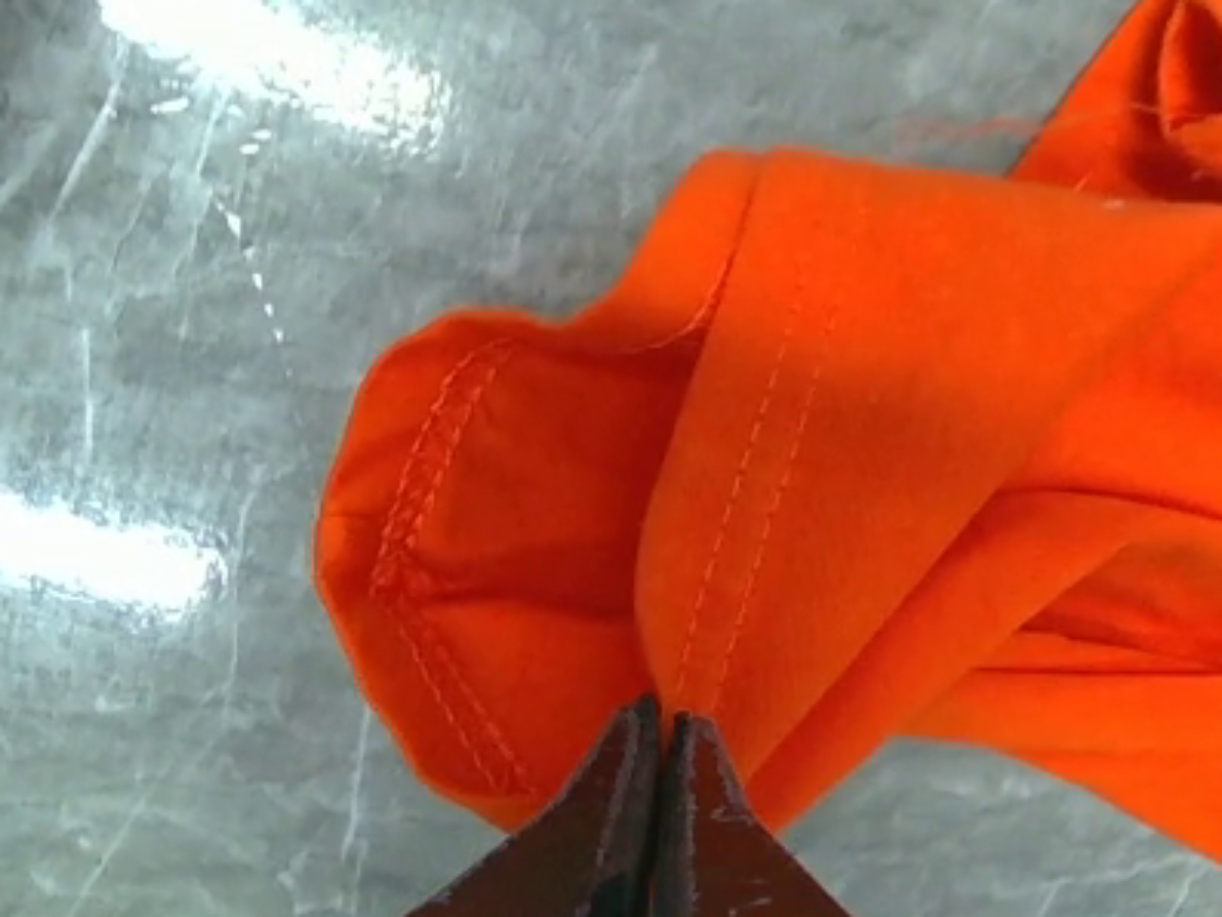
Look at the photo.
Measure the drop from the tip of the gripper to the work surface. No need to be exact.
Around 7 centimeters
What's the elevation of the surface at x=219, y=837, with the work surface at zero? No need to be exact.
Around 0 centimeters
